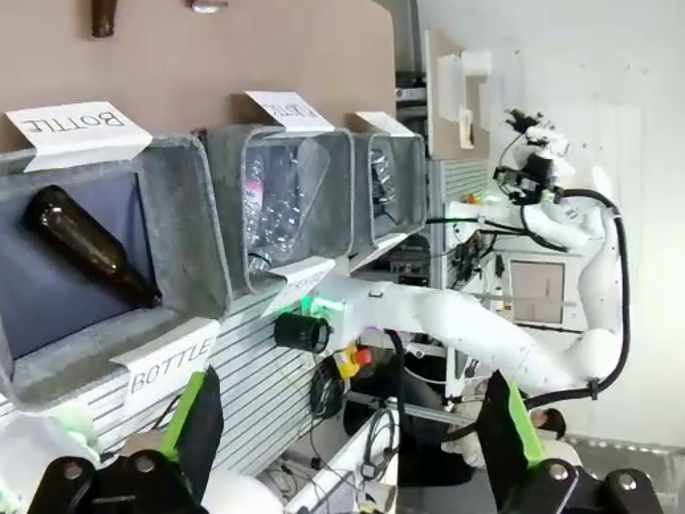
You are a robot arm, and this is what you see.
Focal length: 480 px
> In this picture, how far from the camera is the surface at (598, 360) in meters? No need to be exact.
0.86 m
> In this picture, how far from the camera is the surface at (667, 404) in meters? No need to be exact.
3.24 m
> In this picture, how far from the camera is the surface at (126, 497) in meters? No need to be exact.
0.09 m
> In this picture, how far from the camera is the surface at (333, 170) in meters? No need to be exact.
0.83 m
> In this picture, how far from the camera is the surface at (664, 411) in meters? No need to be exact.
3.25 m
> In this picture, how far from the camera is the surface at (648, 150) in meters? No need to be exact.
2.91 m
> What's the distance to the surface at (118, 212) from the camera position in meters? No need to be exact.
0.52 m
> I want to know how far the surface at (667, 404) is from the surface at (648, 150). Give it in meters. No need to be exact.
2.06 m
